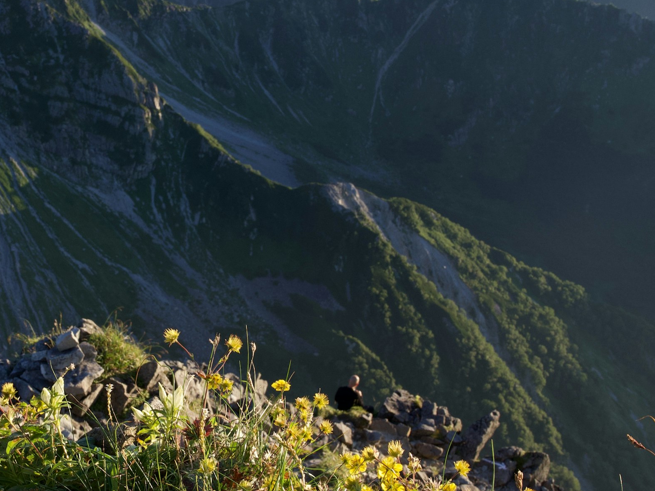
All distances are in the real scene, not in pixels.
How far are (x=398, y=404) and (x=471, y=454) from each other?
2.73 m

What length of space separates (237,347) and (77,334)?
1352 centimetres

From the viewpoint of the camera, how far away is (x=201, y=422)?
6.66 m

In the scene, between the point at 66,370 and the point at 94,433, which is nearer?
the point at 94,433

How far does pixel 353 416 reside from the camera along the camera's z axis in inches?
897

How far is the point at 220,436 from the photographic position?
22.2ft

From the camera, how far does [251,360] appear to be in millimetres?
5980

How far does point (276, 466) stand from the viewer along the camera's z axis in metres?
6.48

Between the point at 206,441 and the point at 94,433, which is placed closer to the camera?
the point at 206,441

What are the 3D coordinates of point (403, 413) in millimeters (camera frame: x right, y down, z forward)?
(2268, 5684, 25924)

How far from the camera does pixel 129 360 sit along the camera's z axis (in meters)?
17.7

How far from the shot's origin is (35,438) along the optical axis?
23.0 ft

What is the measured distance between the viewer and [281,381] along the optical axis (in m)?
7.15

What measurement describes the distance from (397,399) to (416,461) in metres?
20.5

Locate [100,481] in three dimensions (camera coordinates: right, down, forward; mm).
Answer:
(-2149, 2243, 6731)

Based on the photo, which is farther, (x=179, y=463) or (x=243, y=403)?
(x=243, y=403)

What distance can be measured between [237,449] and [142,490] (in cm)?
92

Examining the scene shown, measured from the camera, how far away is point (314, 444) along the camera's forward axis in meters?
7.76

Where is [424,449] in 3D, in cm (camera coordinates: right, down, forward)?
(259, 601, 2285)

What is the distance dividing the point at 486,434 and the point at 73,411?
14.8 m

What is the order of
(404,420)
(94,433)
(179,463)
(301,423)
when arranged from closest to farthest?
(179,463)
(301,423)
(94,433)
(404,420)

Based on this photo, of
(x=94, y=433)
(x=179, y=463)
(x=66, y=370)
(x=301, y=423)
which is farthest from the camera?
(x=66, y=370)

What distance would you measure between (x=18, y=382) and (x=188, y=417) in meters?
12.4
